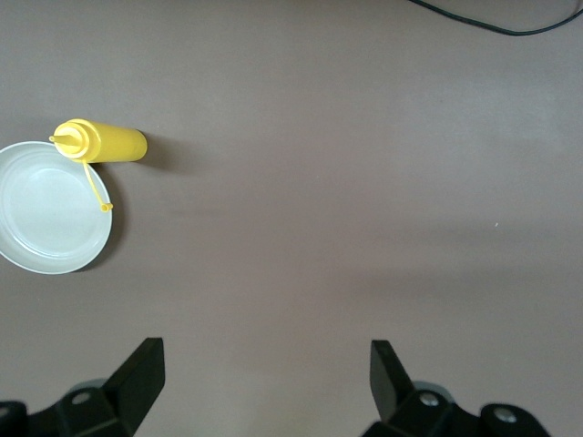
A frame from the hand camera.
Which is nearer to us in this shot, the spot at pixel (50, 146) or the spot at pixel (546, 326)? the spot at pixel (50, 146)
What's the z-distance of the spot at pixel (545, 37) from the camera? approximately 49.6cm
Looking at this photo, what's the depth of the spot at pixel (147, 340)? approximately 14.1cm
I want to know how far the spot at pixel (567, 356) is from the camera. approximately 58.9cm
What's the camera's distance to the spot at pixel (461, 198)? approximately 53.8cm
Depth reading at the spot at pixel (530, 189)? approximately 53.6cm
